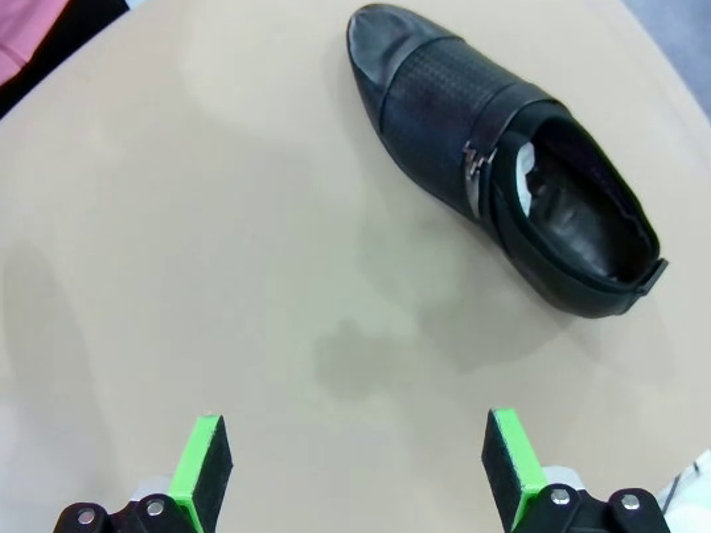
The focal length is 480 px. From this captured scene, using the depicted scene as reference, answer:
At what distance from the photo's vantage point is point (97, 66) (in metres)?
0.36

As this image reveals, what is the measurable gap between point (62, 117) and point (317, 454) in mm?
360

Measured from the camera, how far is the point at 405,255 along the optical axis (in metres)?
0.33

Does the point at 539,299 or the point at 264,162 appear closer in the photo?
the point at 539,299

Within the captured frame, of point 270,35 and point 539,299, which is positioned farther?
point 270,35

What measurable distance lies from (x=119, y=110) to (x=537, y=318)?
1.209ft

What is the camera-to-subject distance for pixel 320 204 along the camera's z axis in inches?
13.29

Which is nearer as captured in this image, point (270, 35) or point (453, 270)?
point (453, 270)

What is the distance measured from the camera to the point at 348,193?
337mm

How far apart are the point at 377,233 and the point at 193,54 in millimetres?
214

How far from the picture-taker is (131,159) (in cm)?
35.2

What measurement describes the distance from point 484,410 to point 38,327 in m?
0.37

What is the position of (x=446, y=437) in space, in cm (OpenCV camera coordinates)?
(6.4, 11.9, 31.7)

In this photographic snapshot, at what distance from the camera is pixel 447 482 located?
1.030 ft

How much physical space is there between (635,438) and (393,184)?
0.27 metres

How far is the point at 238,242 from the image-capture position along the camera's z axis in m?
0.34

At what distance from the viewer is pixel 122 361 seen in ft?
1.11

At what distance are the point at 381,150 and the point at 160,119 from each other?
0.587ft

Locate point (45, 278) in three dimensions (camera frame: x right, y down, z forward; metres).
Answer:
(-0.263, 0.008, 0.349)

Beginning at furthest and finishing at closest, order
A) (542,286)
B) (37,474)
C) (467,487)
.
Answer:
(37,474)
(467,487)
(542,286)

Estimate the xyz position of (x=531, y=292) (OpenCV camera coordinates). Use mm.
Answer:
(124, 18, 321)

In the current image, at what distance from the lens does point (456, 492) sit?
313 millimetres

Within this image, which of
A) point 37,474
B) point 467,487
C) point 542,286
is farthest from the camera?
point 37,474
